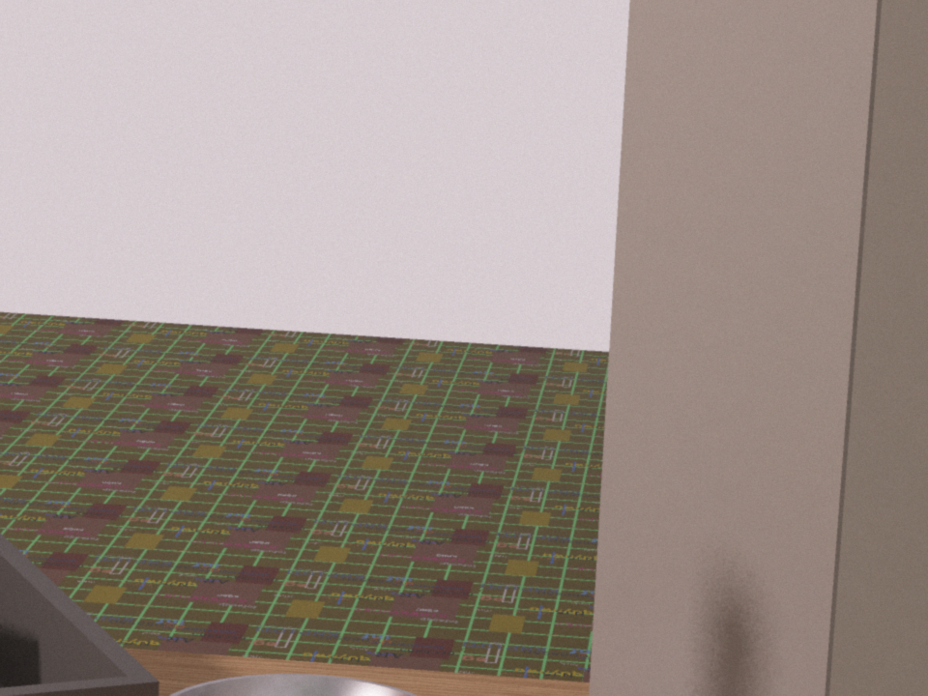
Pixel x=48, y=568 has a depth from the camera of 4.34 m.
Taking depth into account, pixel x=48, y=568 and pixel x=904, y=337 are 3.20 m apart.
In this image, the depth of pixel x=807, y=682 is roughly 1.31 m.
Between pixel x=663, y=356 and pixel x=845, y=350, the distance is 0.17 m.
